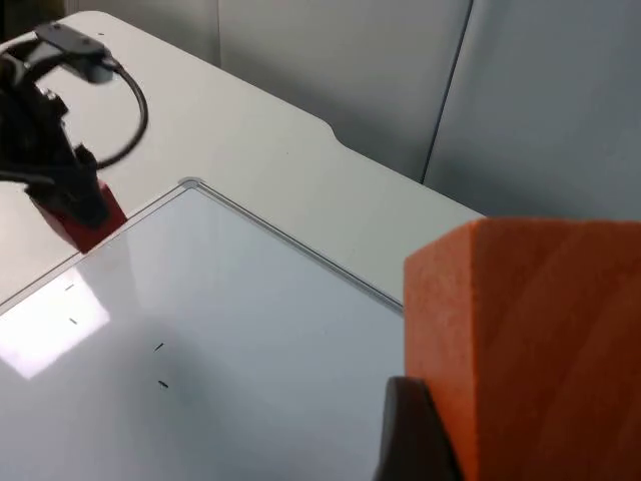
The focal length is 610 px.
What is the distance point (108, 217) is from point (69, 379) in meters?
0.153

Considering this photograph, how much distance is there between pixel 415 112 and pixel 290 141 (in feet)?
0.569

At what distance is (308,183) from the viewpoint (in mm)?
784

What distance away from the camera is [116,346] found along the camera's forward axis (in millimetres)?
582

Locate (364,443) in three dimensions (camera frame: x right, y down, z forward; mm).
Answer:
(39, 163, 540)

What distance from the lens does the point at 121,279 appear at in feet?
2.093

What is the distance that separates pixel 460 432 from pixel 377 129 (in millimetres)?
832

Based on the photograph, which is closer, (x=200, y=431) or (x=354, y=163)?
(x=200, y=431)

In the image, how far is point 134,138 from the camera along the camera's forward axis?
2.584 feet

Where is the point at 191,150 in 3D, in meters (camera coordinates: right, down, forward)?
(-0.167, -0.141, 0.803)

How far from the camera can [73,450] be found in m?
0.510

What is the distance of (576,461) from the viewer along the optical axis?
82 mm

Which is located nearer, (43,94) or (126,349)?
(43,94)

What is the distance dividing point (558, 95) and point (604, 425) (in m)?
0.688

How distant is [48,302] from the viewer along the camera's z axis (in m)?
0.609

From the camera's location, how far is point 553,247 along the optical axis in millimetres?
86

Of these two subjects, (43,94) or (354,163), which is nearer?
(43,94)
